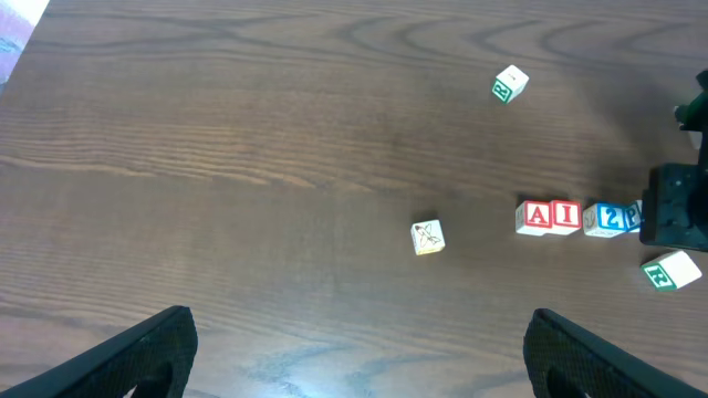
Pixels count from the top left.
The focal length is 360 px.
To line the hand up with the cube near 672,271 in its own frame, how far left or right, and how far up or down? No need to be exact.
right by 323 millimetres, down by 155 millimetres
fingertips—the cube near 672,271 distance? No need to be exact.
about 423 millimetres
